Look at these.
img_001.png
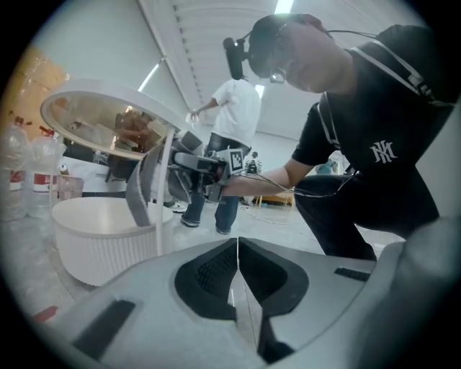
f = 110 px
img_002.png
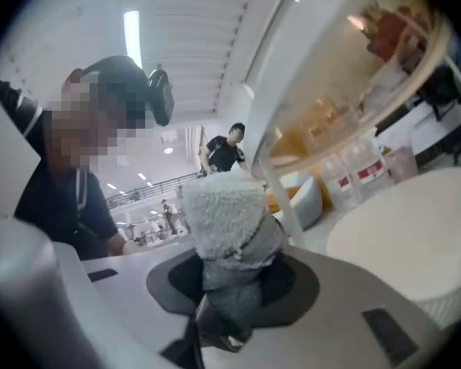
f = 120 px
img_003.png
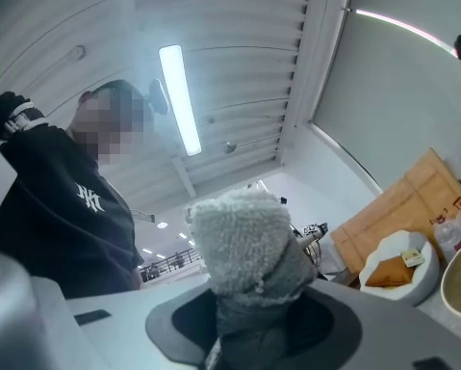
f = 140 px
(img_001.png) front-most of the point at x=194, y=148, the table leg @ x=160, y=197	table leg @ x=160, y=197
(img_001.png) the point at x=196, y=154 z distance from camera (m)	0.24
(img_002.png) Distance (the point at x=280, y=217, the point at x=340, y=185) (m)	0.57
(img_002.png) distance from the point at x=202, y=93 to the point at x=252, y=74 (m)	1.20
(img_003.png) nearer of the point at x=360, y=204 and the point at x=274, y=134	point at x=360, y=204
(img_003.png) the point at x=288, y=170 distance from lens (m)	3.04
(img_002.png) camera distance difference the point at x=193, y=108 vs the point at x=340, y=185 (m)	1.88
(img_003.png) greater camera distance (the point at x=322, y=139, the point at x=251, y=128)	point at x=251, y=128
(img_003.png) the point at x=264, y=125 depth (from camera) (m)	2.43
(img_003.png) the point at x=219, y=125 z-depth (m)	2.11
